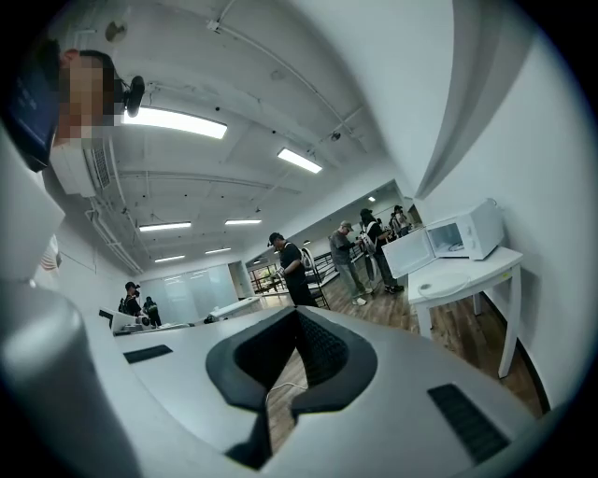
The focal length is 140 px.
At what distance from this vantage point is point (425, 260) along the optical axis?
0.809 m

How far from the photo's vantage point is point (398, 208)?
11.951 ft

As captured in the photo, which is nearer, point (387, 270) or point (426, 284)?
point (426, 284)

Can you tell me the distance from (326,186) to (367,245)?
2614 mm

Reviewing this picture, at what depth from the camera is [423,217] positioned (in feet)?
8.556

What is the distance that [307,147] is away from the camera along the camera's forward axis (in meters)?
2.673

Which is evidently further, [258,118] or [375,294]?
[375,294]

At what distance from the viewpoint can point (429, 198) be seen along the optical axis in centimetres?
193.8

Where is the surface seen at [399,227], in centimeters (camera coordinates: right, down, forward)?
(298.6, -29.4, 369.2)

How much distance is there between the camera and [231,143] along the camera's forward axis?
216.9 cm

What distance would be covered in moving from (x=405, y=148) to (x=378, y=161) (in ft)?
6.876

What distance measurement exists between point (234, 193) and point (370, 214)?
367.8cm

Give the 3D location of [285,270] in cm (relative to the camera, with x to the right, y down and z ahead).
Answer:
(-19.5, 48.3, 202.5)

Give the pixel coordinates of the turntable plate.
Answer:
[441, 284]

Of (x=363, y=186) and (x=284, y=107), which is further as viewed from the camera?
(x=363, y=186)

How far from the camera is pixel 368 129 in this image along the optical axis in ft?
7.744

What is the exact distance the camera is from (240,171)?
9.909ft

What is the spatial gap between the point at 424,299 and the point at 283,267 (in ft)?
6.008
